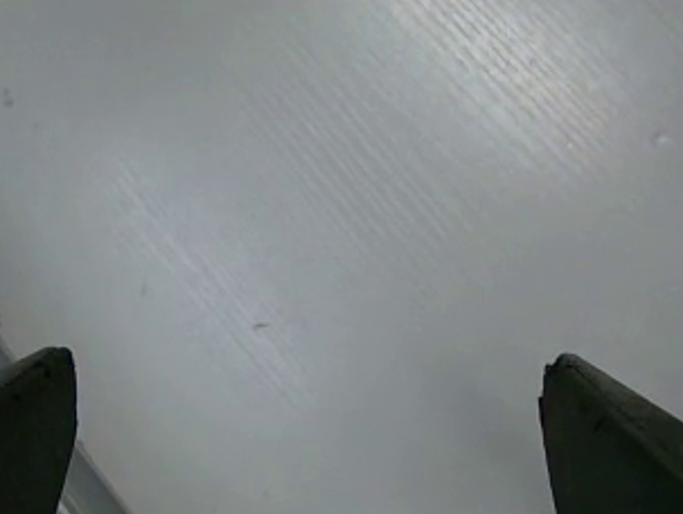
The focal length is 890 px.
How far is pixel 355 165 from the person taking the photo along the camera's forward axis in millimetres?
360

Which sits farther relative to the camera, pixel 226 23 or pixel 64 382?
pixel 226 23

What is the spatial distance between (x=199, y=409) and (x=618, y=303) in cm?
18.3

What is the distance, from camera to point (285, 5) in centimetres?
36.6

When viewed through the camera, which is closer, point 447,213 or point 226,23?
point 447,213

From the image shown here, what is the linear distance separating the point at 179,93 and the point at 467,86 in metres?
0.126

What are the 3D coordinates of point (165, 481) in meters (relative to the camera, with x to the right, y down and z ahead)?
(-0.079, 0.101, 0.398)

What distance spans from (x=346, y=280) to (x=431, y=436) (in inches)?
2.82

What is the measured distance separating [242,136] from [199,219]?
41 millimetres

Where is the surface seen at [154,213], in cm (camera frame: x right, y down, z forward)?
(-8.3, -2.0, 39.2)

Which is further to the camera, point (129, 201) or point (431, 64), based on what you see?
point (129, 201)

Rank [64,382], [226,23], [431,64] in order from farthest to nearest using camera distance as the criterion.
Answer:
[226,23] > [431,64] > [64,382]

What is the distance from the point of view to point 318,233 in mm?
367

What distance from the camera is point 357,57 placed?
1.172 ft

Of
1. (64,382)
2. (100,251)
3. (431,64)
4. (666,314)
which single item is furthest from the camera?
(100,251)

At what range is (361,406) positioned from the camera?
365 mm

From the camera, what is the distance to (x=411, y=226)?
1.161ft

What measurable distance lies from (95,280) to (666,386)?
9.73 inches

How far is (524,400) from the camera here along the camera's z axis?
34.3cm

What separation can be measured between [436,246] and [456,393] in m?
0.059

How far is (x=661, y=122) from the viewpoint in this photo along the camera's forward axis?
1.055 feet

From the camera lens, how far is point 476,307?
0.347m

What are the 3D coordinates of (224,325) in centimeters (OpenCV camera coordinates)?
(-5.1, 3.0, 38.3)
